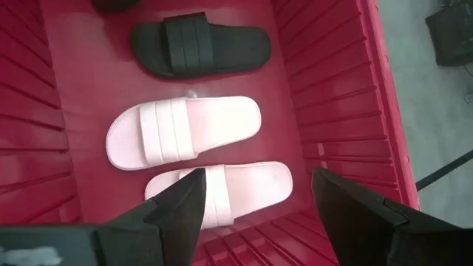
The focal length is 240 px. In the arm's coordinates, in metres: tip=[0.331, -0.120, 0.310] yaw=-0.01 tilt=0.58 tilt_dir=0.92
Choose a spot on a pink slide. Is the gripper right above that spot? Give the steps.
Pink slide: at (166, 129)
Going straight down, the gripper lands at: (179, 162)
Gap right in the image: about -0.020 m
Gap up in the image: about 0.048 m
Image right, in the arm's axes = (cos(yaw), sin(yaw)) = (cos(-0.01), sin(-0.01)) = (1.000, -0.010)
Image up, in the arm's axes = (-sin(yaw), cos(yaw)) = (0.010, 1.000)
Move = gap right * image right + gap up * image up = -0.020 * (1.000, -0.010) + 0.048 * (0.010, 1.000) = (-0.020, 0.048) m
Target = tip + move = (0.331, -0.120) + (-0.020, 0.048) = (0.311, -0.072) m
Distance to move = sqrt((-0.020)^2 + 0.048^2) = 0.052 m
Lined up (within 0.02 m)? 0.052 >= 0.02, so no
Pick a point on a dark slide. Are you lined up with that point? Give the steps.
Dark slide: at (186, 48)
Going straight down, the gripper lands at: (179, 162)
Gap right in the image: about 0.006 m
Gap up in the image: about 0.179 m
Image right, in the arm's axes = (cos(yaw), sin(yaw)) = (cos(-0.01), sin(-0.01)) = (1.000, -0.010)
Image up, in the arm's axes = (-sin(yaw), cos(yaw)) = (0.010, 1.000)
Move = gap right * image right + gap up * image up = 0.006 * (1.000, -0.010) + 0.179 * (0.010, 1.000) = (0.008, 0.179) m
Target = tip + move = (0.331, -0.120) + (0.008, 0.179) = (0.339, 0.059) m
Distance to move = sqrt(0.008^2 + 0.179^2) = 0.179 m
Lined up (within 0.02 m)? 0.179 >= 0.02, so no
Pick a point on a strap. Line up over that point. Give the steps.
Strap: at (188, 26)
Going straight down, the gripper lands at: (179, 162)
Gap right in the image: about 0.007 m
Gap up in the image: about 0.215 m
Image right, in the arm's axes = (cos(yaw), sin(yaw)) = (cos(-0.01), sin(-0.01)) = (1.000, -0.010)
Image up, in the arm's axes = (-sin(yaw), cos(yaw)) = (0.010, 1.000)
Move = gap right * image right + gap up * image up = 0.007 * (1.000, -0.010) + 0.215 * (0.010, 1.000) = (0.009, 0.215) m
Target = tip + move = (0.331, -0.120) + (0.009, 0.215) = (0.340, 0.095) m
Distance to move = sqrt(0.009^2 + 0.215^2) = 0.215 m
Lined up before moving (within 0.02 m)? 0.215 >= 0.02, so no
